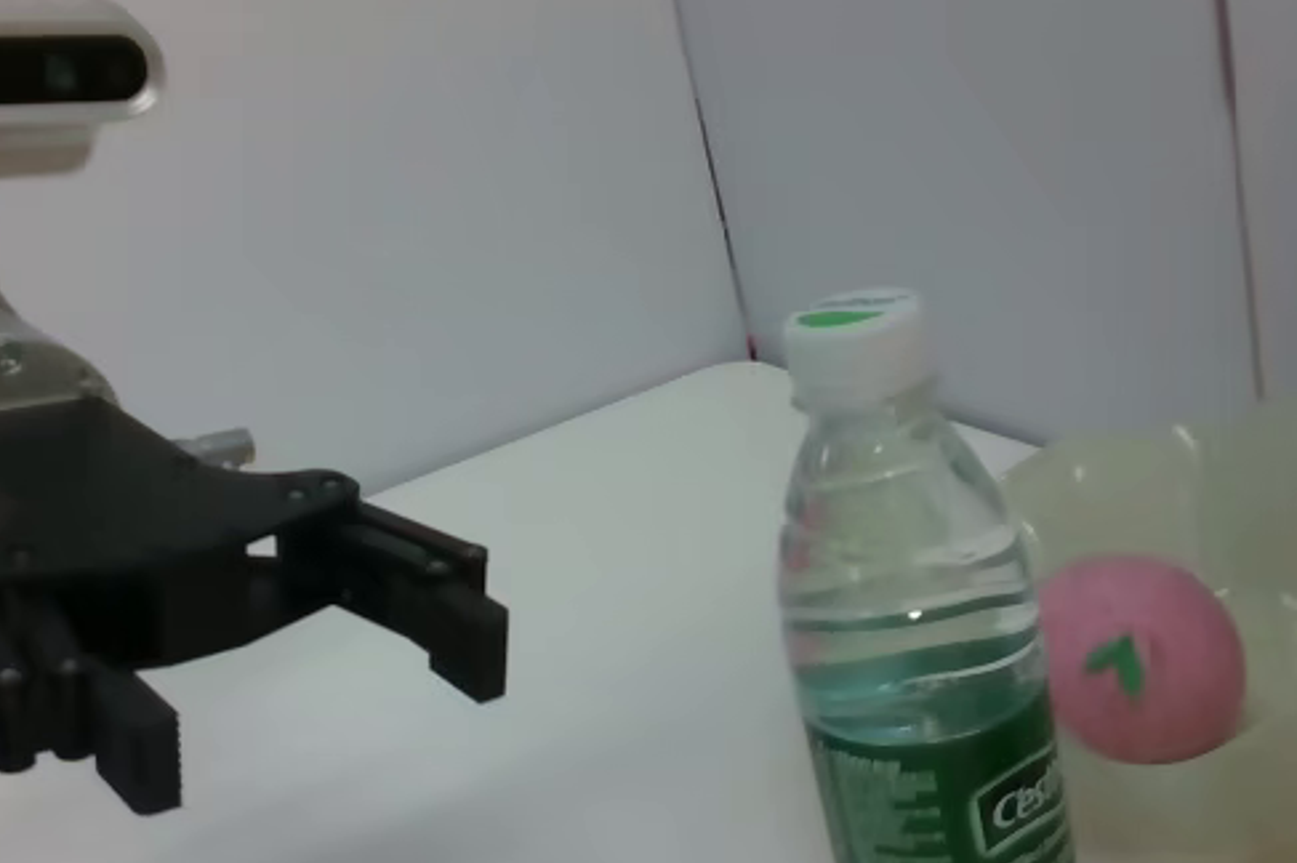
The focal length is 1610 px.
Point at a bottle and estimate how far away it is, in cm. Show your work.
Pixel: (906, 589)
Edges: (796, 680), (1036, 632)
Size in pixels = sqrt((1036 - 796)^2 + (680 - 632)^2) = 245 px
Real size ≈ 5.6 cm
Depth = focal length * real size / size in pixels = 1610 * 5.6 / 245 = 36.8 cm
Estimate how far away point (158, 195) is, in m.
0.81
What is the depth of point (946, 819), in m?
0.38
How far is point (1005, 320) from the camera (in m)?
0.71
